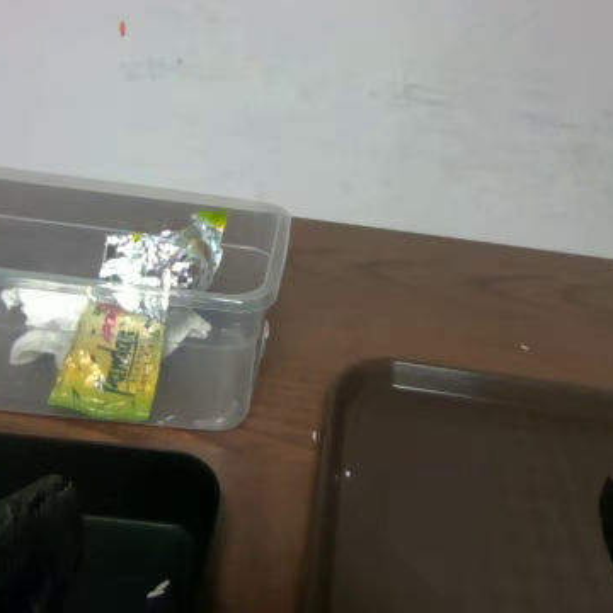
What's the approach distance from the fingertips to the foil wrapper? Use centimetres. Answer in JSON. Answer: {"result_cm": 26.8}
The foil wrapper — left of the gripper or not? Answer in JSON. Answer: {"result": true}
